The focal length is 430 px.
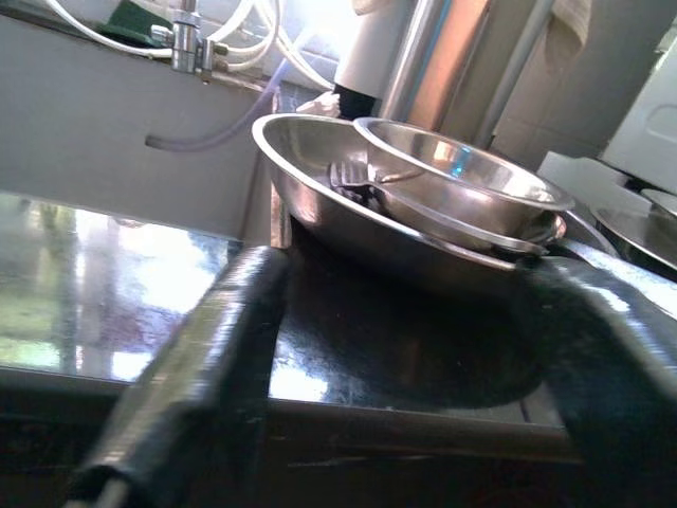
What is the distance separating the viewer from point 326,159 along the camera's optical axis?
0.27m

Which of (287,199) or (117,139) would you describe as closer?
(287,199)

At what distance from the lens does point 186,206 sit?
59.1 cm

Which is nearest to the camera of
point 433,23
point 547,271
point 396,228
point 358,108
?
point 547,271

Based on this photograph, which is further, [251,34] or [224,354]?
[251,34]

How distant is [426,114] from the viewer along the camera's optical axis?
391 mm

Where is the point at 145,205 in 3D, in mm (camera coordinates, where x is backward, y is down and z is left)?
(-585, -59, 270)

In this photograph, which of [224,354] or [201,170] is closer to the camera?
[224,354]

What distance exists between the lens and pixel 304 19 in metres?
0.54

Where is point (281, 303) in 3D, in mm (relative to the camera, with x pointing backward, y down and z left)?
(-84, 11, 12)

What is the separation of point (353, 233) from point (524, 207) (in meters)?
0.08

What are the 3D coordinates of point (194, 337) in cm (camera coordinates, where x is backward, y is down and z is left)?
(-6.4, 1.3, 2.2)

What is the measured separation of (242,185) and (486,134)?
12.73 inches

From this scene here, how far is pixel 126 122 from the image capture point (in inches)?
21.01

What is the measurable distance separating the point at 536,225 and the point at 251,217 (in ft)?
1.46

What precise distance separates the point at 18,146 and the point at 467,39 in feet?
1.78

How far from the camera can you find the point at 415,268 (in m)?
0.16

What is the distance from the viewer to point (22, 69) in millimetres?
489

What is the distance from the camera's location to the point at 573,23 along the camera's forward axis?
1.513 feet

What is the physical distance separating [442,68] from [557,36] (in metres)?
0.21

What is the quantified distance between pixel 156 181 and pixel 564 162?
548mm

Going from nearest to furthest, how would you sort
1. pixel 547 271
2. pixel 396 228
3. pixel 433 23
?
pixel 547 271 → pixel 396 228 → pixel 433 23

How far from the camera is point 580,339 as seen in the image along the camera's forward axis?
75 millimetres
